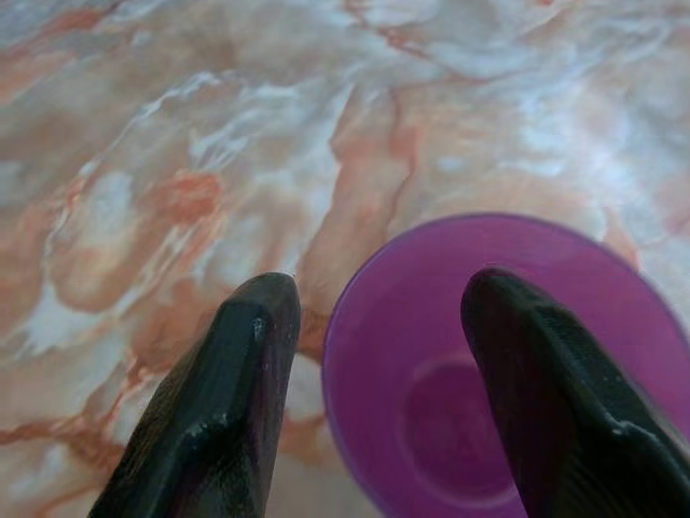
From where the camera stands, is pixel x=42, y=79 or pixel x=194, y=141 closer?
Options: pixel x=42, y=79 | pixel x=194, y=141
pixel x=194, y=141
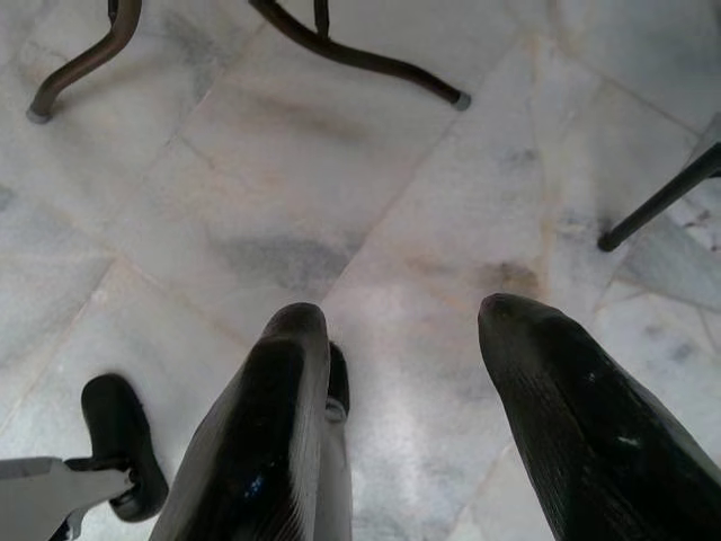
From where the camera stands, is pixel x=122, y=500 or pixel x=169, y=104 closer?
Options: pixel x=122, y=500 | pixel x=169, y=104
pixel x=122, y=500
